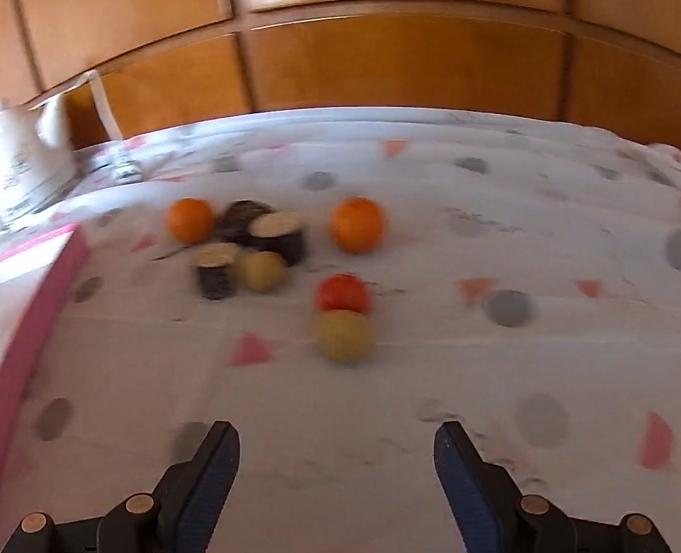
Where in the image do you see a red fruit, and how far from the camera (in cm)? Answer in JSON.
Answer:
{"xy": [343, 293], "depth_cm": 20.7}

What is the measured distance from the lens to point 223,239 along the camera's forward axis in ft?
0.919

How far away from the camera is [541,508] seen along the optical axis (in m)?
0.067

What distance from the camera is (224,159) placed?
0.360 metres

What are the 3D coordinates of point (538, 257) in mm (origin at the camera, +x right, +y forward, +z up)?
(139, 248, 16)

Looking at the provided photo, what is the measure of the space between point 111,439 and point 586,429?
24.1 cm

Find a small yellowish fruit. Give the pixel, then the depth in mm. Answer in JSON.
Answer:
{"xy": [262, 271], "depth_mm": 235}

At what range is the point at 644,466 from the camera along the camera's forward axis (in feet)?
0.409

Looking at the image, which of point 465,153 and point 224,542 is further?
point 465,153

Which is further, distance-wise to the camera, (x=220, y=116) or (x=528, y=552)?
(x=220, y=116)

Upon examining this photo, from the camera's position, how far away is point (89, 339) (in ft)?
0.722

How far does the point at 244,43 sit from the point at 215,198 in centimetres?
23.1

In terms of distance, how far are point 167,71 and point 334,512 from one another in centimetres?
53.5

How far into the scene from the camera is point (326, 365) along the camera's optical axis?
0.194 m

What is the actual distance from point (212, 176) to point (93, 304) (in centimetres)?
17.0

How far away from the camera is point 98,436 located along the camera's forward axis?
164 millimetres

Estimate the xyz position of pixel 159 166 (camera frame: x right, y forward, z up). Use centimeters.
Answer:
(-22.9, 44.5, 14.6)

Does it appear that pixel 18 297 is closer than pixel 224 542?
No

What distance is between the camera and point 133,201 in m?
0.355
